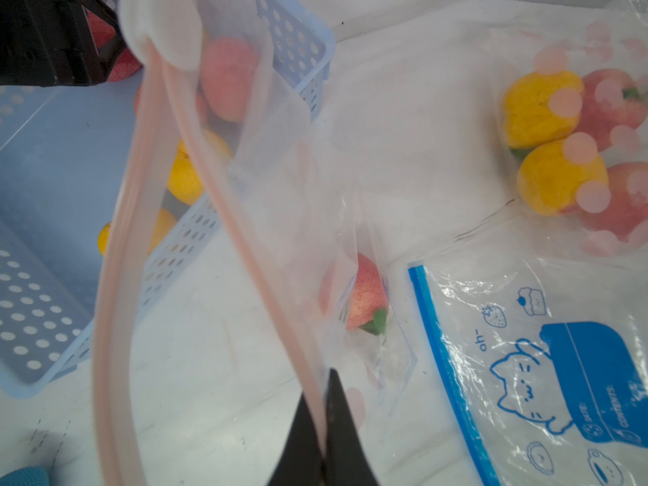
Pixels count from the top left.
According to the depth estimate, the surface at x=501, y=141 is 29 centimetres from the camera.
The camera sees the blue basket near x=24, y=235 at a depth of 27 centimetres.
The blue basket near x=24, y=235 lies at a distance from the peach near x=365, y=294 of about 35 centimetres.
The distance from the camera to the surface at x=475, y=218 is 28 centimetres.
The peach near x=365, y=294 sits 27 centimetres from the camera.
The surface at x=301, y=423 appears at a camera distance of 7 centimetres.
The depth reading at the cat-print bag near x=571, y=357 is 23 centimetres.
